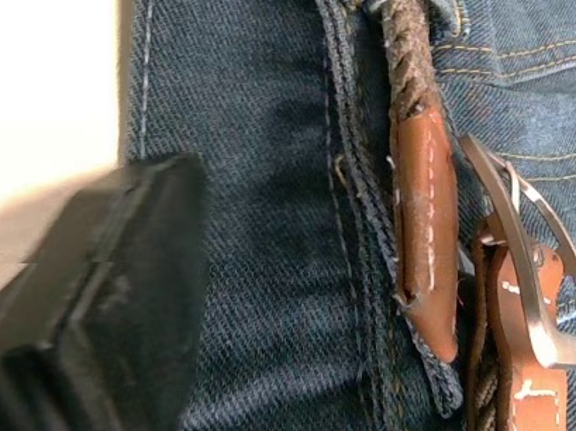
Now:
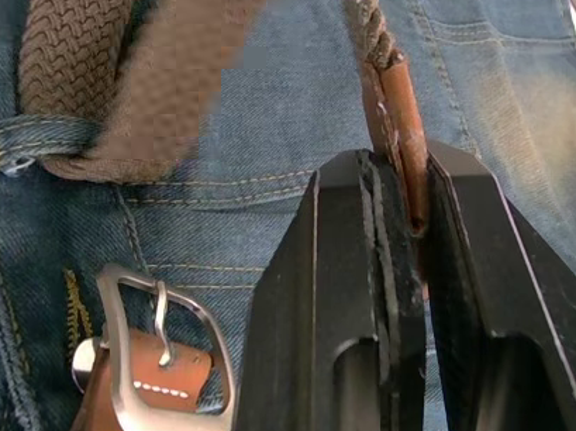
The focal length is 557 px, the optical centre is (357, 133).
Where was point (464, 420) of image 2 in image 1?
on the gripper
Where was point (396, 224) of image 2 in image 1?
on the gripper
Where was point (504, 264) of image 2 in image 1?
on the gripper
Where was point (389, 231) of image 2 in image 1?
on the gripper
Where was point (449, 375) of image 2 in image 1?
on the gripper
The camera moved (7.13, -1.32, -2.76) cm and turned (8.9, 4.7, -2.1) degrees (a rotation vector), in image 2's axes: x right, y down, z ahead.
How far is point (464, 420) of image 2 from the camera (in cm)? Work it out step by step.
In image 1: it moves with the camera, so can't triangulate
Estimated depth ≈ 6.6 cm
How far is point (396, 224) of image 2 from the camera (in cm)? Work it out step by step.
In image 1: it moves with the camera, so can't triangulate
Estimated depth ≈ 7.3 cm
